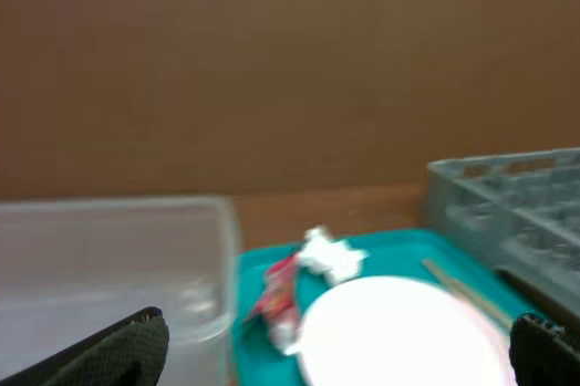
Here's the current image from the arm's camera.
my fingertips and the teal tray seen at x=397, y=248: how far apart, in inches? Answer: ~16.1 in.
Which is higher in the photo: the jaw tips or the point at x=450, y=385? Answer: The jaw tips.
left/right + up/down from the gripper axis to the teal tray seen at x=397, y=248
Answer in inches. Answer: Right 3.1 in / down 8.0 in.
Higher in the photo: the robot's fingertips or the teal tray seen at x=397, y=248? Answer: The teal tray seen at x=397, y=248.
